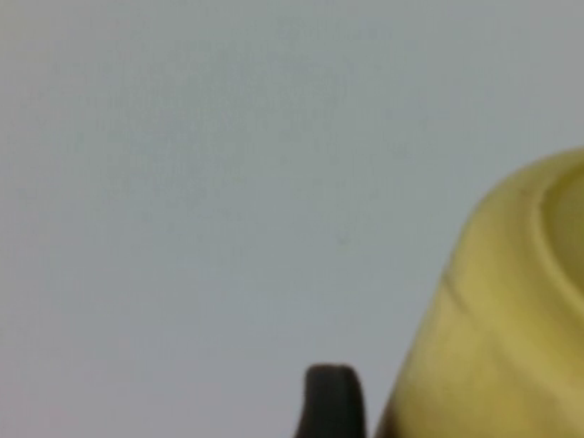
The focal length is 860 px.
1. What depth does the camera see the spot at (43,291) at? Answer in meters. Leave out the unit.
0.425
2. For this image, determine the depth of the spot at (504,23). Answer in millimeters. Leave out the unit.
345
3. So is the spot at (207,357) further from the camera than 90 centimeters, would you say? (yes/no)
no
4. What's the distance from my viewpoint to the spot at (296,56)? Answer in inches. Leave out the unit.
14.5
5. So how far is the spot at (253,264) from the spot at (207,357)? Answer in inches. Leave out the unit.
2.1
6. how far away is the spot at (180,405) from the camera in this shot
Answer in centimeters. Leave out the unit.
42.6
